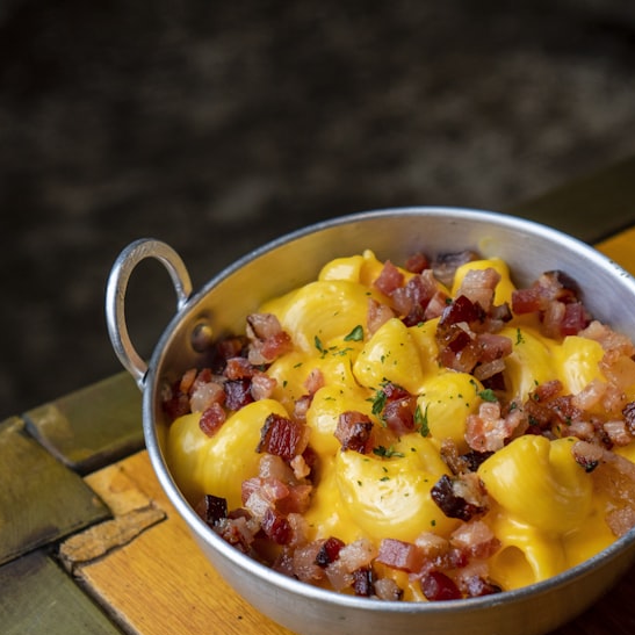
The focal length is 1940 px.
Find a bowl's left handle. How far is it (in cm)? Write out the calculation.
Position in the image: (120, 297)
Edges: (121, 363), (156, 239)
Span in pixels = sqrt((156 - 121)^2 + (363 - 239)^2) = 129 px
Real span: about 3.6 cm
Depth = focal length * real span / span in pixels = 1940 * 3.6 / 129 = 54.1 cm
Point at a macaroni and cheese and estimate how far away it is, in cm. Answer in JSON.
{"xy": [423, 428], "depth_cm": 53.2}
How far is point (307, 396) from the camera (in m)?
0.554
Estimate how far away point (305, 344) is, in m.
0.569
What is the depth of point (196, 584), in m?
0.560
